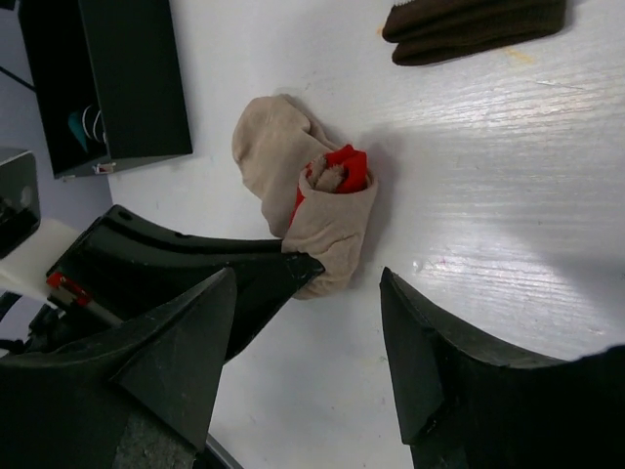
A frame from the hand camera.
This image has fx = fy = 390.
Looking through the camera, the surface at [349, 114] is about 22 centimetres away.
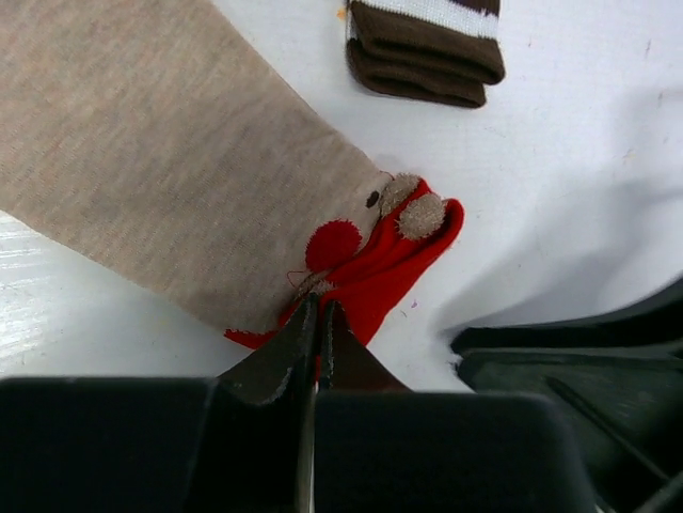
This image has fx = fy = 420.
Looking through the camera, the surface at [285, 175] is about 14 centimetres away.
